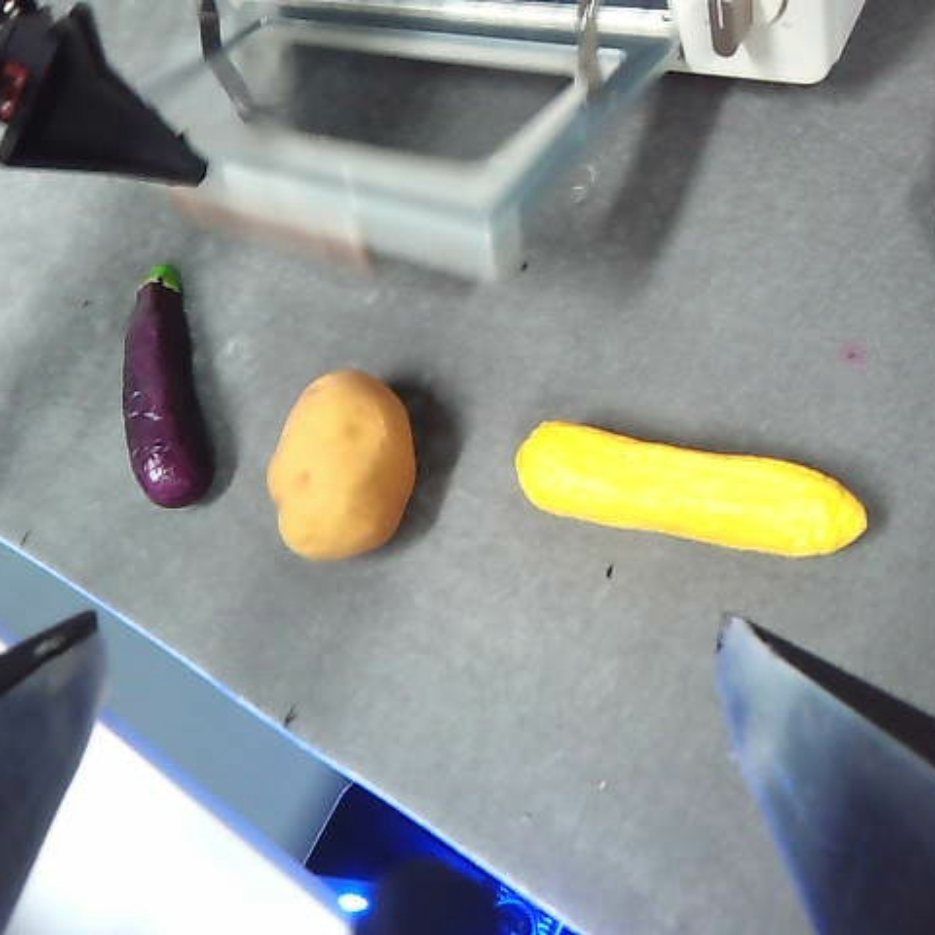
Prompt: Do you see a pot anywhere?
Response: No

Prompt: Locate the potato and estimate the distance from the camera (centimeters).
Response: column 339, row 466, 37.8 centimeters

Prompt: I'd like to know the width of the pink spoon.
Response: No pink spoon in this image

